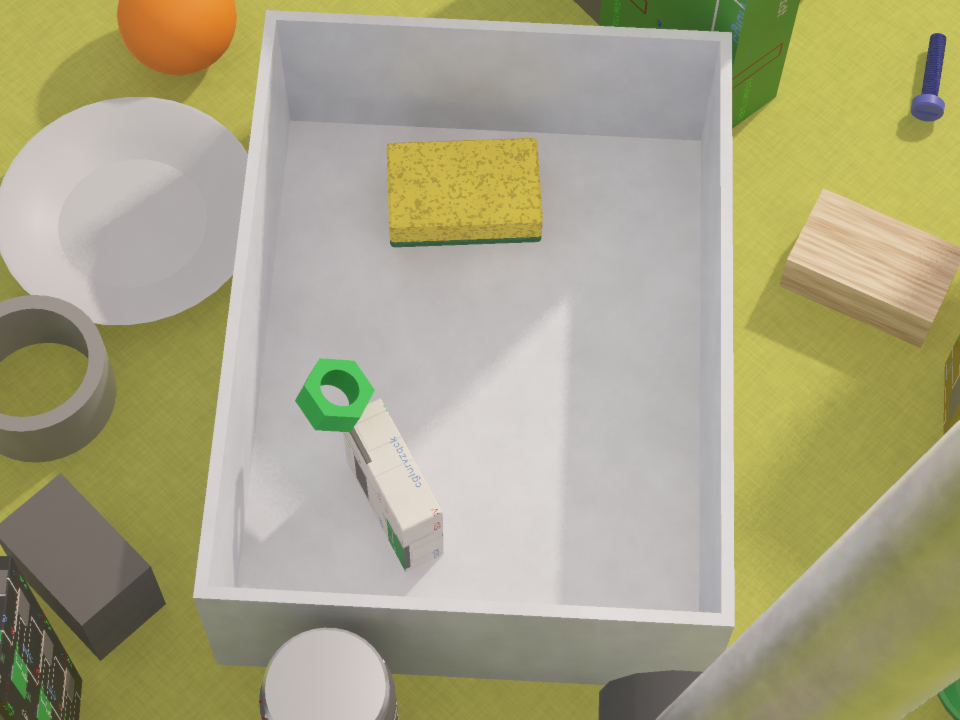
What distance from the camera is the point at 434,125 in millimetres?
1371

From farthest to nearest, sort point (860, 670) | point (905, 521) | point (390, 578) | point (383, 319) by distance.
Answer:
point (383, 319)
point (390, 578)
point (860, 670)
point (905, 521)

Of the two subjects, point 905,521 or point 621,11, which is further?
point 621,11

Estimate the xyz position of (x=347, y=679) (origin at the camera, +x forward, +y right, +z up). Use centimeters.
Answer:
(106.4, -7.1, -17.2)

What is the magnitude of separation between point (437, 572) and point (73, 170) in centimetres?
38.3

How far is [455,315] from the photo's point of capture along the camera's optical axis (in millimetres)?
1308

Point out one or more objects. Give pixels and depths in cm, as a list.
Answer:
- box (395, 487): 117.6 cm
- plate (125, 209): 134.1 cm

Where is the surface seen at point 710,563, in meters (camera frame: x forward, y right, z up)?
(1.165, 0.136, -0.120)

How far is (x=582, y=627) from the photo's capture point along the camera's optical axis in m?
1.105

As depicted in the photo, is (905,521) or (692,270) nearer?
(905,521)

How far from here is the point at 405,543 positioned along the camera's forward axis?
3.883 ft

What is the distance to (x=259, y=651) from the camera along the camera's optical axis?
1175mm

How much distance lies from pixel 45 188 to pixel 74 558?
0.980 feet

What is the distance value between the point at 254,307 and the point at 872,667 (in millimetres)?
615

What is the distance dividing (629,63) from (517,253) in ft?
0.482

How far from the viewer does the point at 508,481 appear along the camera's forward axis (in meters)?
1.255

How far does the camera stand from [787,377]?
1.292 m

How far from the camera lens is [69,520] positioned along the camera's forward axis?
3.848 ft
